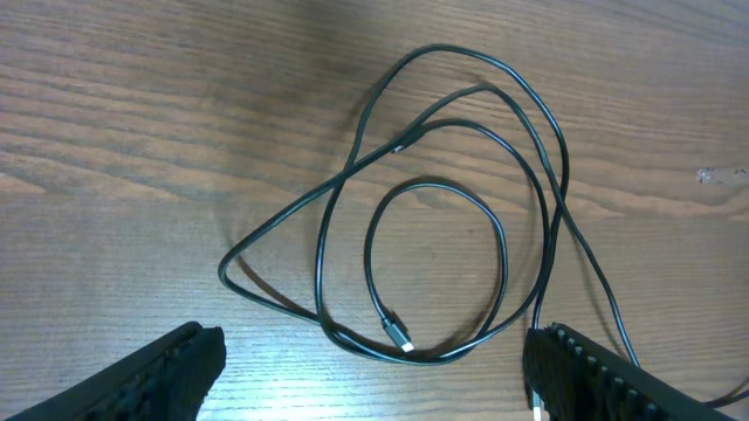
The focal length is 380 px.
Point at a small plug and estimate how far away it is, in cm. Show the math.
Pixel: (393, 326)
Endpoints: (387, 317), (409, 349)
Size in pixels = √((409 - 387)² + (349 - 317)²) = 39 px
True size ≈ 2.9 cm
Depth = focal length × true size / size in pixels = 380 × 2.9 / 39 = 28.3 cm
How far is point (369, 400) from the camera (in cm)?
27.6
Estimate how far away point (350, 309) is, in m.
0.28
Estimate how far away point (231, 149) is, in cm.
25.8
